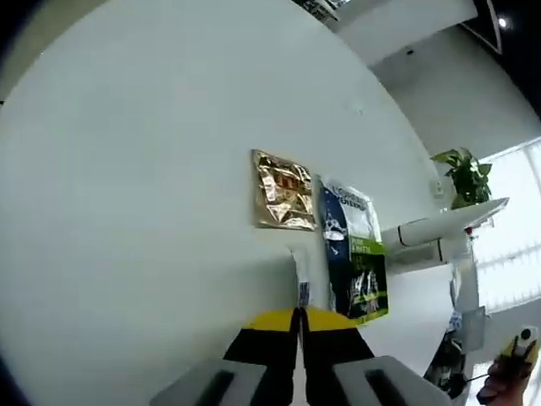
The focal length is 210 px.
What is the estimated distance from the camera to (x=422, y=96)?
2.048 meters

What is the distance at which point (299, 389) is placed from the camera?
0.118m

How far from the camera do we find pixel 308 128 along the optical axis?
0.773 ft

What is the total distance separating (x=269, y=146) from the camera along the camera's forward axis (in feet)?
0.608

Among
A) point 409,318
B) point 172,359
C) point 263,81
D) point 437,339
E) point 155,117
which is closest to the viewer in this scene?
point 172,359

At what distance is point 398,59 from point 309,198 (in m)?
3.662

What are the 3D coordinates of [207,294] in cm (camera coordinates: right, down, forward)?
(-3.9, 5.3, 11.3)

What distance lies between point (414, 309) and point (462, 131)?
2608mm

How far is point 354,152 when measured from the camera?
0.298 meters

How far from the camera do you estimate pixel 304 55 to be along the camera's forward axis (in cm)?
32.1

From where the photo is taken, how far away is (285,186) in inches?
7.05

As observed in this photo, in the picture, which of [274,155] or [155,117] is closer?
[155,117]

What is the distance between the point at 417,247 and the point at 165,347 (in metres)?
0.268

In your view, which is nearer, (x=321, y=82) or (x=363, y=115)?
(x=321, y=82)

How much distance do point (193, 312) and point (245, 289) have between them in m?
0.039

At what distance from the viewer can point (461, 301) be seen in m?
1.362

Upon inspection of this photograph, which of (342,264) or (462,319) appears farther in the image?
(462,319)

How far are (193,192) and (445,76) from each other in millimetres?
3374

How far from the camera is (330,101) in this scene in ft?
1.011

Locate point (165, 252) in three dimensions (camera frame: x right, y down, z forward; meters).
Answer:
(-0.060, 0.027, 0.107)

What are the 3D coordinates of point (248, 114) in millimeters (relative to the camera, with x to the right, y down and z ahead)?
(-22, -81, 182)

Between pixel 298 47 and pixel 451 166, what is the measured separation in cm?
99.2

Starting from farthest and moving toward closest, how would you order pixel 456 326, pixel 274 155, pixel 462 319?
1. pixel 462 319
2. pixel 456 326
3. pixel 274 155
